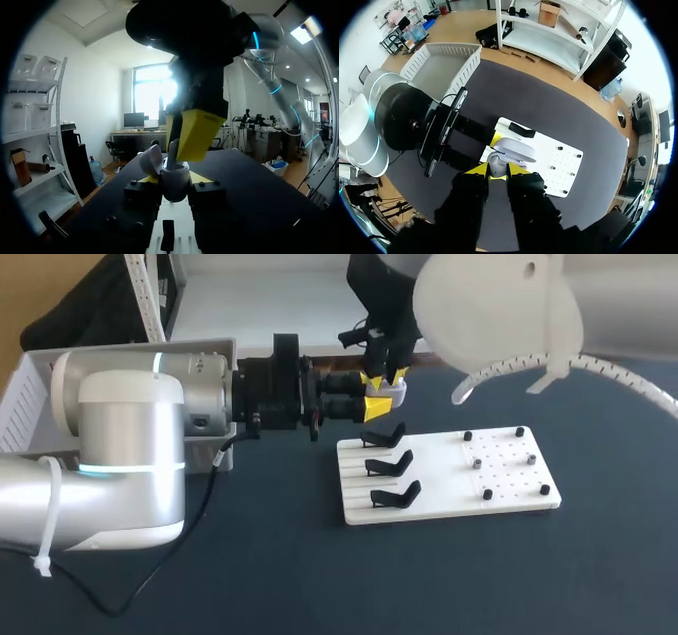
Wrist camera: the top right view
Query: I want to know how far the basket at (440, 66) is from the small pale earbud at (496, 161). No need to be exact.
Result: 47 cm
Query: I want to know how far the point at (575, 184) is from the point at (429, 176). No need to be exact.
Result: 39 cm
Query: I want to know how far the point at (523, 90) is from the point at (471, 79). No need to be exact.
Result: 18 cm
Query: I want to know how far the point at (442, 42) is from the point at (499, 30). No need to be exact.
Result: 126 cm
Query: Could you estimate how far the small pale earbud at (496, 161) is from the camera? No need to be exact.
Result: 11 cm
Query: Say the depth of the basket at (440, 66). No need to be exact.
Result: 38 cm
